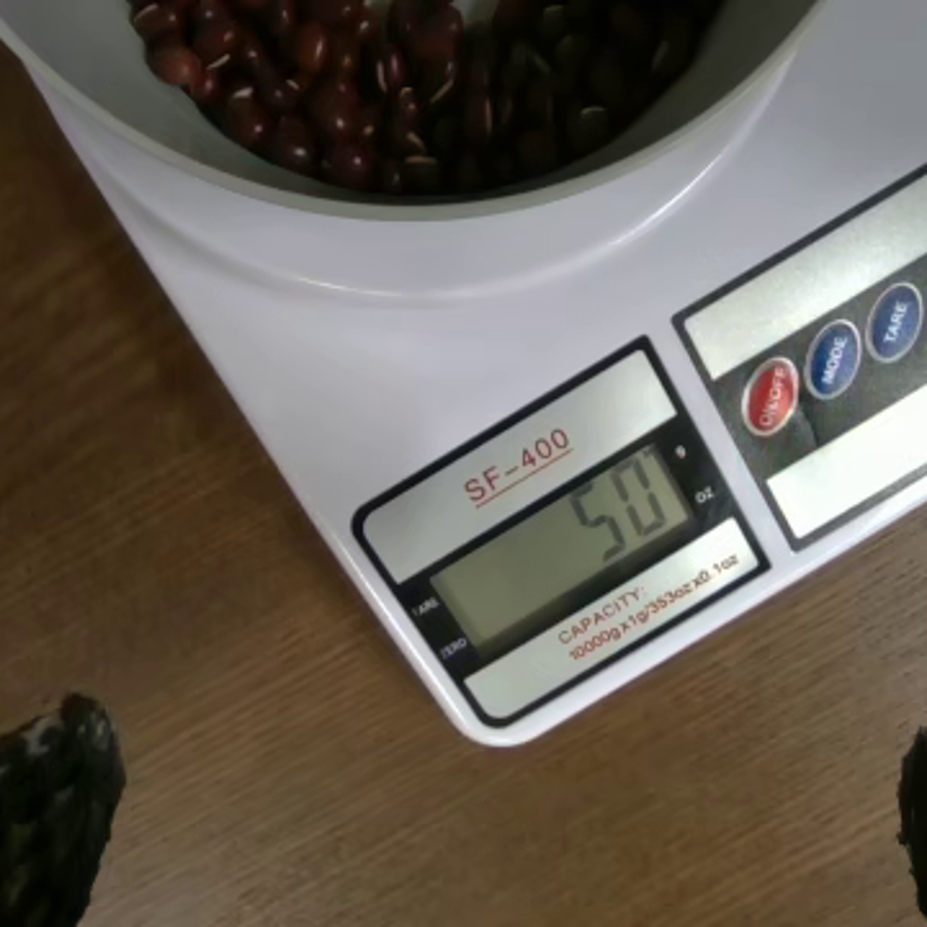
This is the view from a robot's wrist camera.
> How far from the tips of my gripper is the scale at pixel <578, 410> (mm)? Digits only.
82
